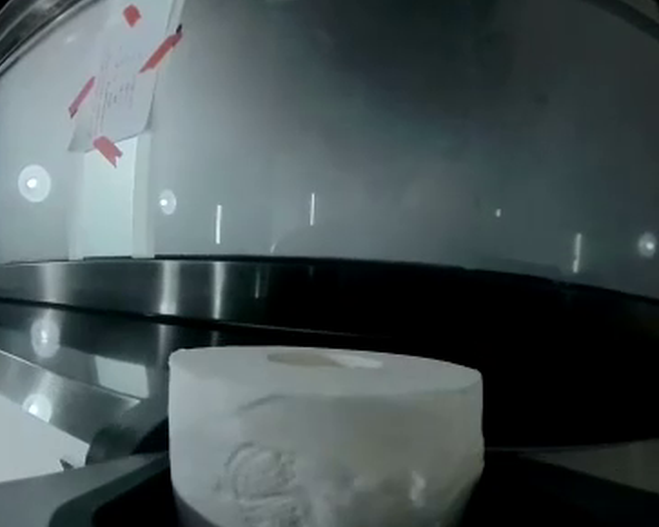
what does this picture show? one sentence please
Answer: a white paper roll stands upright in front of a shiny metal edge and a glossy grey surface, with a taped-up note at the upper left.
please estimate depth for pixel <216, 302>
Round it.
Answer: approximately 0.39 m
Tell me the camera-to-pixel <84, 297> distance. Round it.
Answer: approximately 0.43 m
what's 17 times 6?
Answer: 17 times 6 is 102.
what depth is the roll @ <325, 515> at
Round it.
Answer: approximately 0.04 m
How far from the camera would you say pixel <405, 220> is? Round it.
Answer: approximately 0.36 m
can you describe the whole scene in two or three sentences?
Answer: a white roll with an embossed pattern on its side sits upright close to the camera, in front of dark and shiny metal surfaces. behind it is a glossy grey panel reflecting several small lights. a sheet of paper with writing on it is stuck up at the upper left with pieces of red tape.
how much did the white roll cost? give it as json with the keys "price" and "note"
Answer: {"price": null, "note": "can't tell the price from the photo"}
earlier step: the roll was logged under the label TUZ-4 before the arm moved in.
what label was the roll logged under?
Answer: TUZ-4
